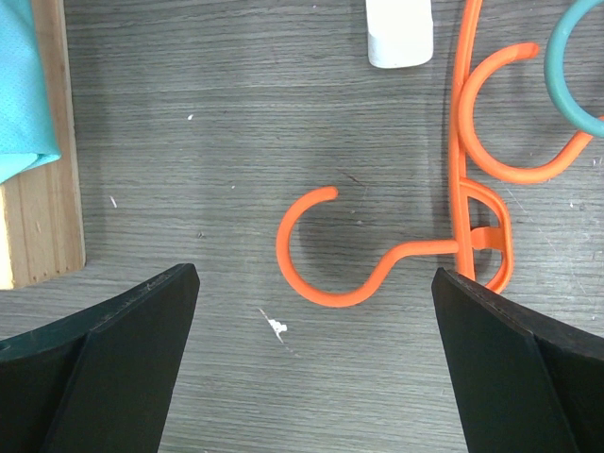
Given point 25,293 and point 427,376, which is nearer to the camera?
point 427,376

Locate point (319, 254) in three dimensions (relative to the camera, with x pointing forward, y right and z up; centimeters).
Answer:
(22.5, 1.0, -1.5)

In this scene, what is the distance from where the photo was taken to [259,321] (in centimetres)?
23.7

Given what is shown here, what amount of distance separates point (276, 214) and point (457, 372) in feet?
0.435

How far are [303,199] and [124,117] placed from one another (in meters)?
0.122

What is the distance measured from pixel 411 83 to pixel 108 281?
0.210m

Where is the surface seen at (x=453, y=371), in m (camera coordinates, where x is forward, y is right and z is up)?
(0.125, 0.048, -0.045)

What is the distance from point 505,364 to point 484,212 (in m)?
0.128

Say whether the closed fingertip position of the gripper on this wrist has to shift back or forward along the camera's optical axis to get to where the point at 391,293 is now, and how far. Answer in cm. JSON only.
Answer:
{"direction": "forward", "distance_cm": 7.0}

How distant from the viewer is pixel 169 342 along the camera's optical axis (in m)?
0.127

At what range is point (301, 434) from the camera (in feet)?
0.787

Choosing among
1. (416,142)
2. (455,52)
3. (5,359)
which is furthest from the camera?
(416,142)

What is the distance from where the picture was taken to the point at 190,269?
149mm

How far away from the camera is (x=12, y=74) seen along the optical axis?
18.2cm

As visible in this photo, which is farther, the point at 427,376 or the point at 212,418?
the point at 212,418

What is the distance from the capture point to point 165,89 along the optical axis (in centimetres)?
23.1

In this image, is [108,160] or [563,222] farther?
[108,160]

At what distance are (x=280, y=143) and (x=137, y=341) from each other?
0.142 meters

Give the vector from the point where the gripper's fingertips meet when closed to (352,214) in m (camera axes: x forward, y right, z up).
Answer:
(0.069, 0.023, 0.025)

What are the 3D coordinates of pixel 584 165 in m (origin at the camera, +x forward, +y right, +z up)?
(0.191, 0.137, 0.030)

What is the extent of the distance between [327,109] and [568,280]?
5.94 inches

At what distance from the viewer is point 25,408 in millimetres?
66

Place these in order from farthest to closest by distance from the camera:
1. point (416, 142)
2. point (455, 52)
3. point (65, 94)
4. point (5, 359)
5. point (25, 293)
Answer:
1. point (25, 293)
2. point (65, 94)
3. point (416, 142)
4. point (455, 52)
5. point (5, 359)

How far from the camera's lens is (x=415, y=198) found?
210mm

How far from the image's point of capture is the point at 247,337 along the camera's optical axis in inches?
9.43

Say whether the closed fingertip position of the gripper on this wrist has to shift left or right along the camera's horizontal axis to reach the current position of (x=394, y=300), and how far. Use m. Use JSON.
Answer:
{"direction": "right", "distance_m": 0.046}

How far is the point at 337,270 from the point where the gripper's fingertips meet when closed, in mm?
76
